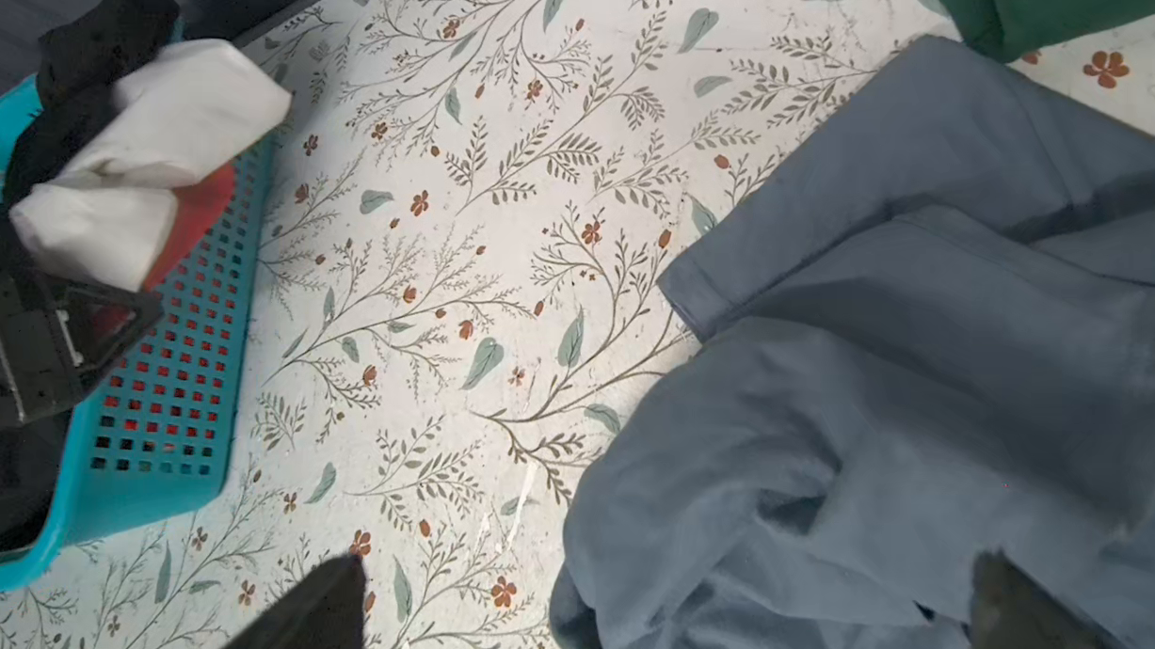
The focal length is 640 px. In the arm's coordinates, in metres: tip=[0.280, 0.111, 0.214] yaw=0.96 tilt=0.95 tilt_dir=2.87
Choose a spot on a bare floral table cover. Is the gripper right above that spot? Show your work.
Bare floral table cover: at (559, 79)
Where the gripper would land: (831, 556)
Error right in the picture ≈ -0.161 m
Error up in the picture ≈ 0.260 m
Picture right, in the arm's axes = (cos(yaw), sin(yaw)) = (cos(0.96), sin(0.96)) = (0.574, 0.819)
Picture up, in the arm's axes = (-sin(yaw), cos(yaw)) = (-0.819, 0.574)
Move = error right * picture right + error up * picture up = -0.161 * (0.574, 0.819) + 0.260 * (-0.819, 0.574) = (-0.305, 0.017) m
Target = tip + move = (0.280, 0.111) + (-0.305, 0.017) = (-0.025, 0.128) m
Length of the move = sqrt((-0.305)^2 + 0.017^2) = 0.305 m
Lined up (within 0.02 m)? 0.305 >= 0.02, so no
